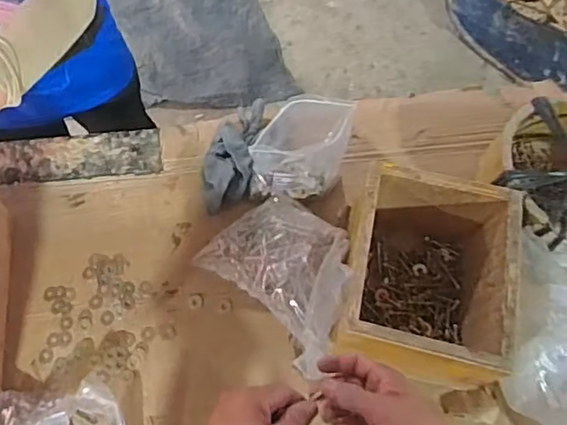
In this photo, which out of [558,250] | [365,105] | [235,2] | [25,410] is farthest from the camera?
[235,2]

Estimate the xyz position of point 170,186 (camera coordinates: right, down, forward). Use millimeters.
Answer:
(-170, -40, 874)

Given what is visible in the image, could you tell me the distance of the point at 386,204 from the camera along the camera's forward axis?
0.766m

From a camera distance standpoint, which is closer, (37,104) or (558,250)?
(558,250)

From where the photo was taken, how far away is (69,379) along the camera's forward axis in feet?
2.546

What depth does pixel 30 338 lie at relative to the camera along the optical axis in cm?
79.0

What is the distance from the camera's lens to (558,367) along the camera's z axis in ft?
2.366

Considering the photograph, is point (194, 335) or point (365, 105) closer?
point (194, 335)

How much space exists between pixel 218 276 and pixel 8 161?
0.371 meters

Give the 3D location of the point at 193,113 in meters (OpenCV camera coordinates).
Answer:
(-0.272, -0.297, 1.742)

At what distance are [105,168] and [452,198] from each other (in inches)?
19.51

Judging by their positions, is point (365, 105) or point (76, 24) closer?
point (76, 24)

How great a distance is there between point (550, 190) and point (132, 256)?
58.7 centimetres

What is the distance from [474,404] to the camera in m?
0.776

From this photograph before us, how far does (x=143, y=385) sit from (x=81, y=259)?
7.61 inches

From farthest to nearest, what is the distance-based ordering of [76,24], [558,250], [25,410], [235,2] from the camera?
[235,2] → [558,250] → [25,410] → [76,24]

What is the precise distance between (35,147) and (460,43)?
140.2 centimetres

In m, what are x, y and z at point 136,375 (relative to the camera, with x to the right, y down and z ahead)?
(-0.193, 0.209, 0.784)

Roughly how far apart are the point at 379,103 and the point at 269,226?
0.945 feet

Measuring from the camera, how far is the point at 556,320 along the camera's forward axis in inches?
28.52

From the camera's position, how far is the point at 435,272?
831 mm

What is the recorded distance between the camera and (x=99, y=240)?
83.8 centimetres

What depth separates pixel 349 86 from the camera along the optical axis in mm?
1782
